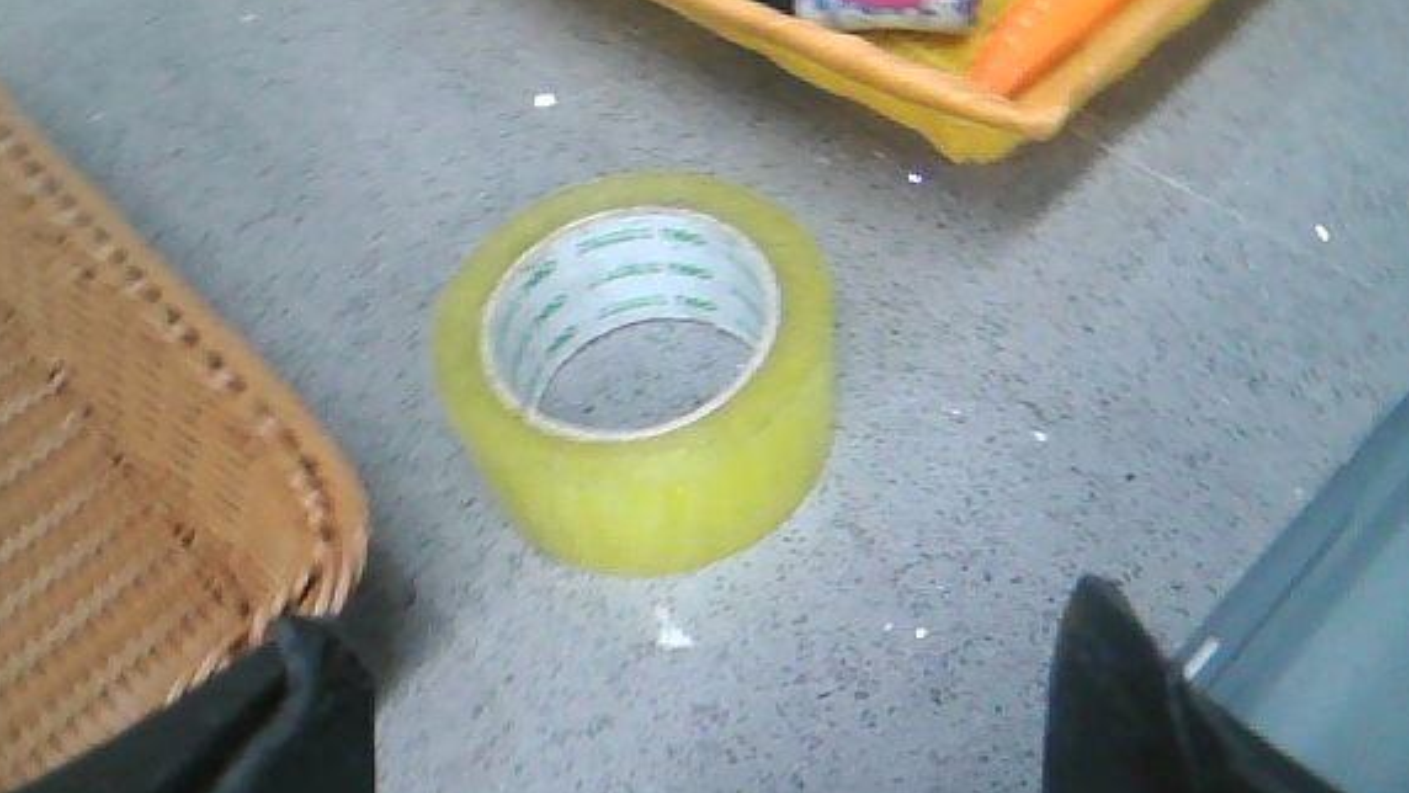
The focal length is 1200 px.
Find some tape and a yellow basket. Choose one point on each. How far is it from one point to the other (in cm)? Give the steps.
Tape: pixel (619, 252), depth: about 36.3 cm
Yellow basket: pixel (902, 70), depth: about 34.3 cm
Offset in the image plane: about 9.5 cm
Depth offset = 36.3 - 34.3 = 2.0 cm
Total distance = sqrt(offset in the image plane^2 + depth offset^2) = sqrt(9.5^2 + 2.0^2) = 9.7 cm
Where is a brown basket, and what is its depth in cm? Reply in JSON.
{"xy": [153, 501], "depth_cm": 35.5}
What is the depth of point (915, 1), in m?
0.410
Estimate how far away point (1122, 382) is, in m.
0.357
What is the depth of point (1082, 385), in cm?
35.8
